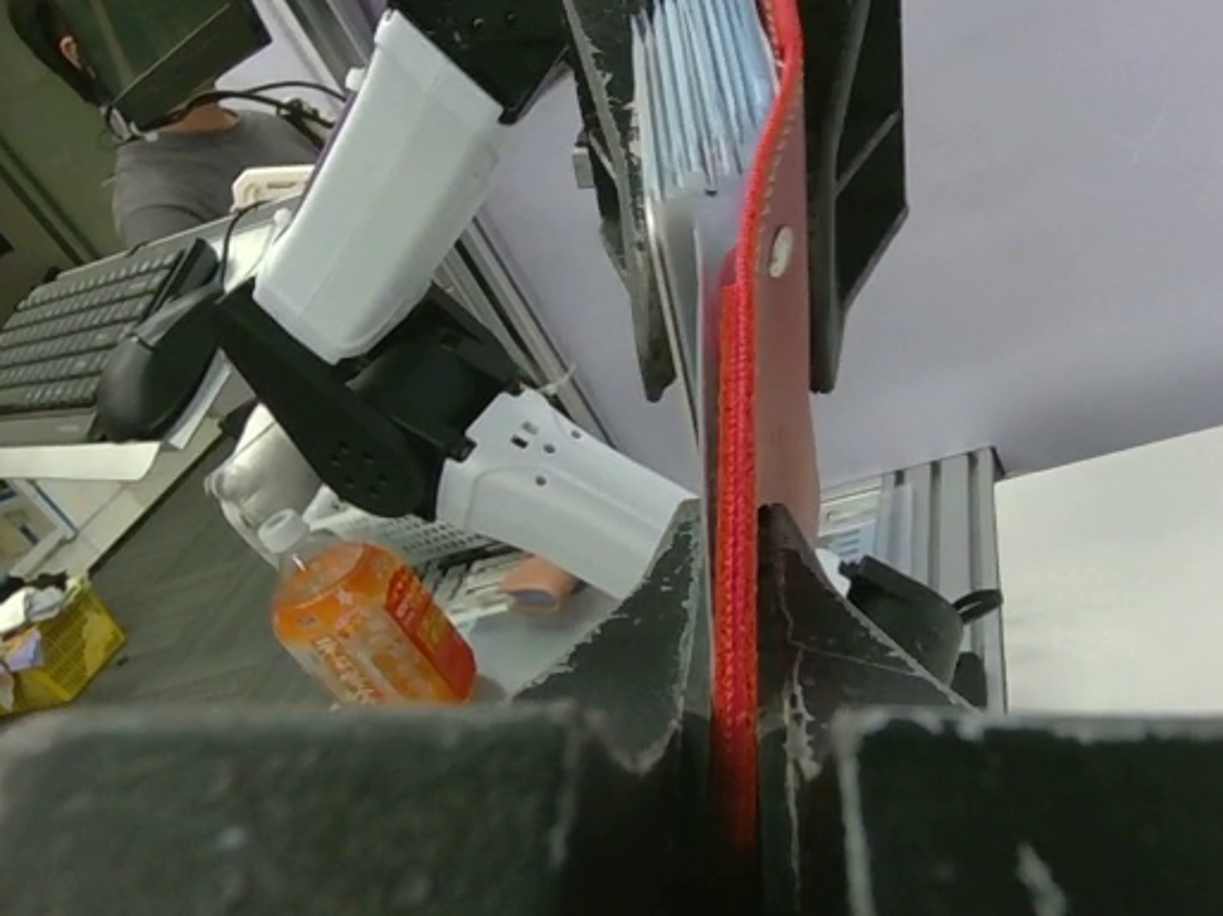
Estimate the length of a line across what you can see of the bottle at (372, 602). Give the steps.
True span ≈ 10.1 cm
Edge pixels: (306, 669), (409, 566)
Span in the image = √((409 - 306)² + (669 - 566)²) = 146 px
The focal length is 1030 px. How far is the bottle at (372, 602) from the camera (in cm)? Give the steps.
Depth = focal length · true span / span in the image = 1030 · 10.1 / 146 = 71.3 cm
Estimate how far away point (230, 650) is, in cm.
280.7
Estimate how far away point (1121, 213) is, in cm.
68.0
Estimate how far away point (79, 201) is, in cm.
433.0
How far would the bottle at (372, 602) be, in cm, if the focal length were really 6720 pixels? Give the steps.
Depth = focal length · true span / span in the image = 6720 · 10.1 / 146 = 464.9 cm
